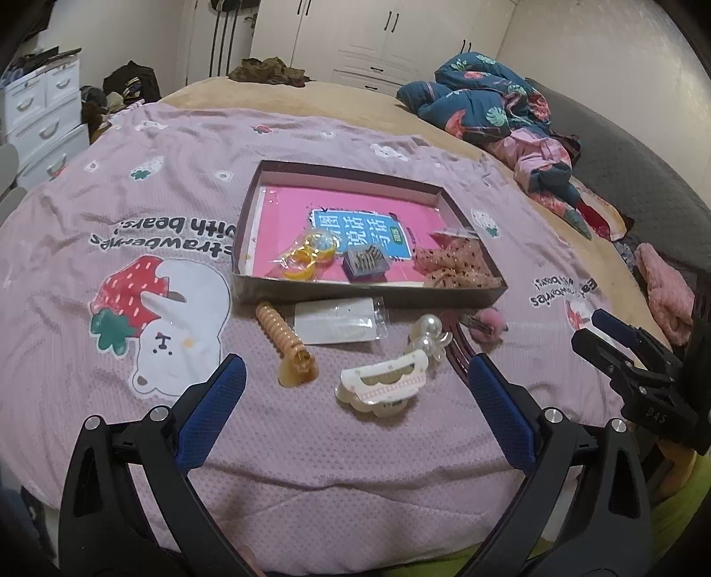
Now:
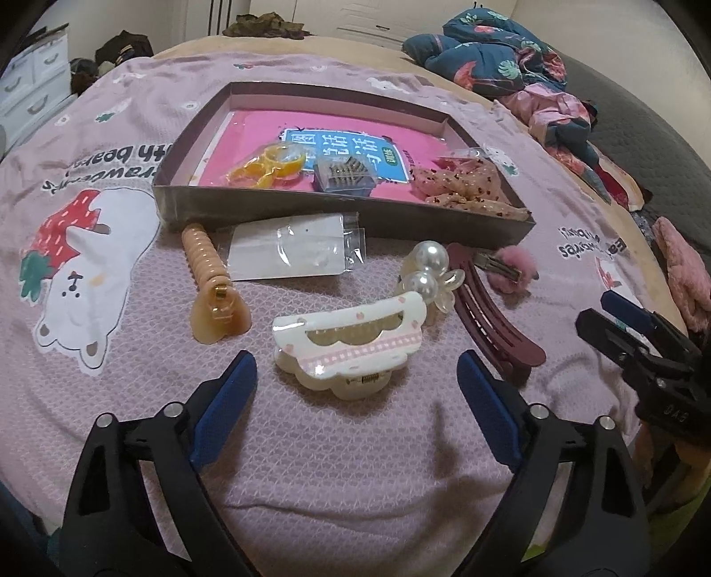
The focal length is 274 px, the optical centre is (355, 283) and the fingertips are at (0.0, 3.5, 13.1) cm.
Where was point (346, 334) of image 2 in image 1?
[383, 378]
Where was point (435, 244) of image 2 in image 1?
[432, 316]
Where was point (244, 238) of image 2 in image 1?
[304, 314]
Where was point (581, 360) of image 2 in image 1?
[543, 386]
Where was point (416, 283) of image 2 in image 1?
[421, 344]
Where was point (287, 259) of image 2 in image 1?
[338, 331]
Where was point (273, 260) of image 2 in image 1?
[328, 332]
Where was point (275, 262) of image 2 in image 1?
[330, 333]
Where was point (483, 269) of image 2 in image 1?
[466, 326]
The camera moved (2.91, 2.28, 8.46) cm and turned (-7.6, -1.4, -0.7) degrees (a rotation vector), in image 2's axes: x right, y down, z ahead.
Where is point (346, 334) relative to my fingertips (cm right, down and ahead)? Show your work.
Match in image 1: (383, 378)
Lens distortion: small
With the camera's turn undone = (383, 378) rotated by (7.6, 1.4, 0.7) degrees = (388, 339)
Shift in x = 388 − 346 = 42 px
Pixels from centre = 388 − 355 = 33 px
Depth = (focal length × move right − pixels from centre × move ahead) / shift = (274 × 2.91 − 33 × 8.46) / 42 = (797.34 − 279.18) / 42 = 518.16 / 42 = 12.3 cm
Right of the camera = (x − centre x) × depth / focal length = (346 − 355) × 12.3 / 274 = -0.4 cm
Down from the camera = (y − centre y) × depth / focal length = (334 − 283) × 12.3 / 274 = 2.3 cm
From the fingertips = (right, down, depth) − fingertips = (-0.4, 2.3, 12.3) − (0.0, 3.5, 13.1) = (-0.4, -1.2, -0.8) cm
Would the fingertips close on that exact spot? maybe
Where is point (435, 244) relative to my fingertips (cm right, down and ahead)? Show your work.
Match in image 1: (432, 316)
Lens distortion: too large to triangulate
Depth by eye ≈ 15.9 cm
Right of the camera ≈ 4.8 cm
Down from the camera ≈ -2.3 cm
From the fingertips = (right, down, depth) − fingertips = (4.8, -2.3, 15.9) − (0.0, 3.5, 13.1) = (4.8, -5.8, 2.8) cm
Would the fingertips close on that exact spot? no
